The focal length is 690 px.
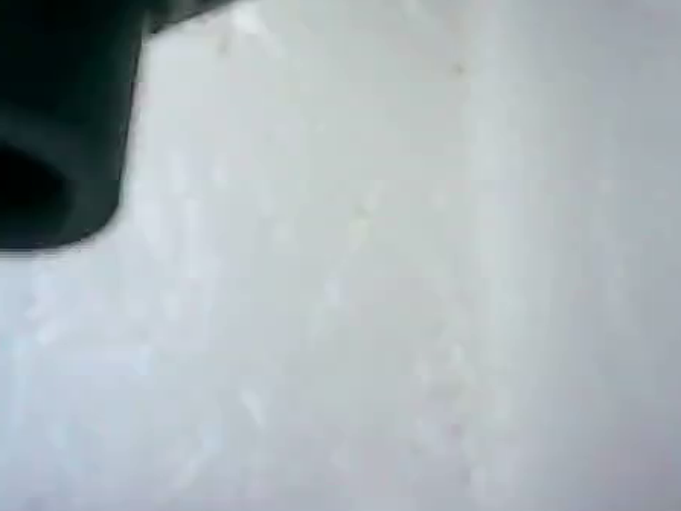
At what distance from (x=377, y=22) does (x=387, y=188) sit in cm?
4.8

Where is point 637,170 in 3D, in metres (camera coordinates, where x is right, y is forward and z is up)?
(0.084, 0.193, 0.024)

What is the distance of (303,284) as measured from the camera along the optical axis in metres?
0.221

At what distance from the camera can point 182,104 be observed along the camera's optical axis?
195 millimetres

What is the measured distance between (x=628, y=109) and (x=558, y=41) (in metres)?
0.028

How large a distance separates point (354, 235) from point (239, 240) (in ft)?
0.117

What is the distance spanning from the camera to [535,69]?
18.1 centimetres

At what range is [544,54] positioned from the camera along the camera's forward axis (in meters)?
0.179

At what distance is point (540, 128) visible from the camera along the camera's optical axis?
18.9cm

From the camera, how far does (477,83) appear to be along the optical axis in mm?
185

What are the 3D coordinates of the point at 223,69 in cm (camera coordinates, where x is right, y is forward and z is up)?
(-3.2, 18.8, 5.1)

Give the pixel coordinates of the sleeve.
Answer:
(9, 77)

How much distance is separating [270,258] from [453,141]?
0.222 ft

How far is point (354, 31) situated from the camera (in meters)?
0.180

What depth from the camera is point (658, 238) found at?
8.00 inches
